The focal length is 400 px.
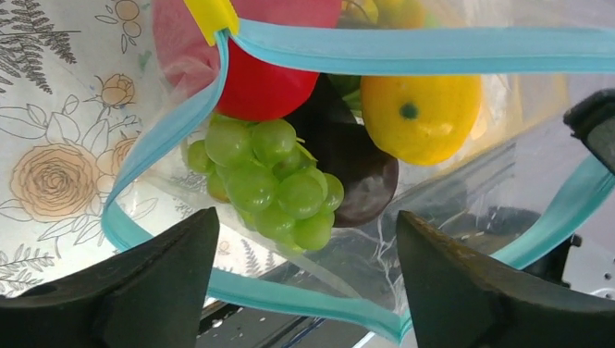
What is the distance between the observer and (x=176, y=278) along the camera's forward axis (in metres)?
0.105

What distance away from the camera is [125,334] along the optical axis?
0.078 m

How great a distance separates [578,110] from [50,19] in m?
0.225

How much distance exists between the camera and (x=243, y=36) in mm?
108

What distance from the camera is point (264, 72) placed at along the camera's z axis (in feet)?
0.444

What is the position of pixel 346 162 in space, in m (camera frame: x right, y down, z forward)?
(0.018, -0.005, 0.184)

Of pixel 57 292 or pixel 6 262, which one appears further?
pixel 6 262

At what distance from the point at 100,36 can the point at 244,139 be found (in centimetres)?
11.6

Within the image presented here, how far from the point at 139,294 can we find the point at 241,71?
0.263ft

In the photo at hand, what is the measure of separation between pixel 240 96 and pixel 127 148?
11.6cm

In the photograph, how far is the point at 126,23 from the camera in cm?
21.6

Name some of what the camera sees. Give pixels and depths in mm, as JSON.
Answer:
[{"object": "round red tomato", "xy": [259, 81], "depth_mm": 138}, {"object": "yellow mango-like fruit", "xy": [421, 105], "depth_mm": 154}, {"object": "small yellow plastic slider", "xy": [209, 4], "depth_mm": 105}]

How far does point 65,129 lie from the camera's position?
20.3 centimetres

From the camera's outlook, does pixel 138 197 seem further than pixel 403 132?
Yes

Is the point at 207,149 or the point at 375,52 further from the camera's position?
the point at 207,149

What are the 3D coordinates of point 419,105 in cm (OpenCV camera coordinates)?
(4.3, -2.7, 15.4)

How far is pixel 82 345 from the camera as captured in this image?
0.210ft

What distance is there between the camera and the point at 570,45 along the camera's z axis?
9.6 centimetres
